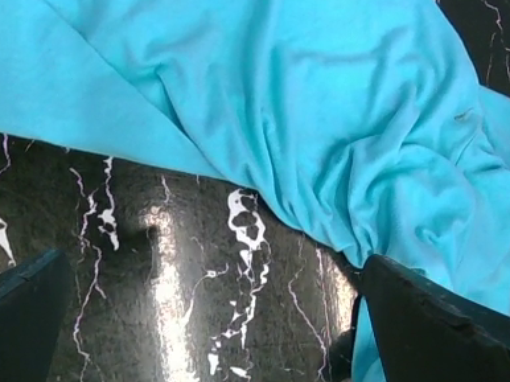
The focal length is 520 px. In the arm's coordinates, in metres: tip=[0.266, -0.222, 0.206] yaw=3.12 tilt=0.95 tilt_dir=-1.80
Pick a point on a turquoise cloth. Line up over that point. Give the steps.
Turquoise cloth: at (242, 33)
Where the gripper would land: (133, 247)
Error right in the picture ≈ 0.069 m
Error up in the picture ≈ 0.146 m
Picture right, in the arm's axes = (cos(yaw), sin(yaw)) = (cos(3.12), sin(3.12)) = (-1.000, 0.022)
Picture up, in the arm's axes = (-sin(yaw), cos(yaw)) = (-0.022, -1.000)
Move = error right × picture right + error up × picture up = 0.069 × (-1.000, 0.022) + 0.146 × (-0.022, -1.000) = (-0.072, -0.144) m
Goal = tip + move = (0.266, -0.222) + (-0.072, -0.144) = (0.194, -0.366) m
Distance to move = √((-0.072)² + (-0.144)²) = 0.161 m
Lined up before the move (within 0.02 m)? 0.161 ≥ 0.02, so no
